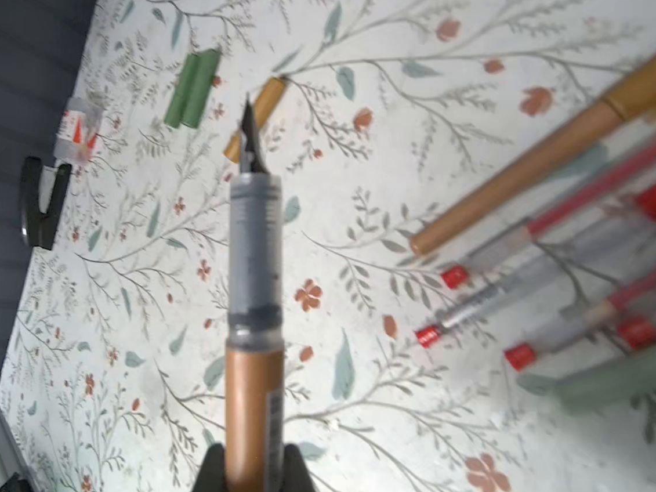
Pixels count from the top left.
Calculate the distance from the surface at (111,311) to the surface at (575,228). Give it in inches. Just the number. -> 13.2
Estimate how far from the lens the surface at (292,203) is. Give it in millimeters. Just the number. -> 234
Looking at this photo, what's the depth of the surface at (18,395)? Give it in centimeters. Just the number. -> 41.2
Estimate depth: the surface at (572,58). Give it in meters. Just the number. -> 0.170
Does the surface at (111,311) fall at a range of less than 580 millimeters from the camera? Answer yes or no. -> yes
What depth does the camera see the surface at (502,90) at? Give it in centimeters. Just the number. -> 18.2
